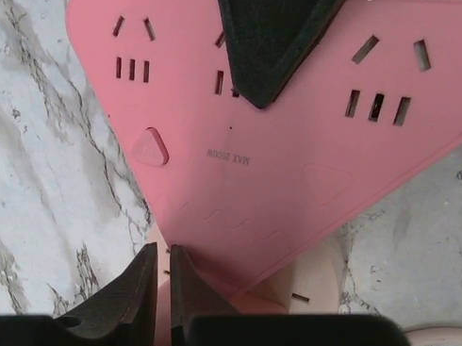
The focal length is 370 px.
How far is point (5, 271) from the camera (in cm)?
31.3
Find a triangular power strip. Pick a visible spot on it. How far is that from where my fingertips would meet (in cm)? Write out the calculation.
Where the fingertips would meet: pixel (165, 253), depth ≈ 14.9 cm
Triangular power strip: pixel (245, 185), depth ≈ 13.0 cm
Ahead = object depth - fingertip depth = 13.0 - 14.9 = -1.9 cm
Right of the fingertips ≈ 2.9 cm
Down from the fingertips ≈ -2.6 cm
Straight-line distance = √(ahead² + right² + down²) = √((-1.9)² + 2.9² + (-2.6)²) = 4.3 cm
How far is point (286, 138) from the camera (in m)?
0.118
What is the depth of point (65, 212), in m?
0.261
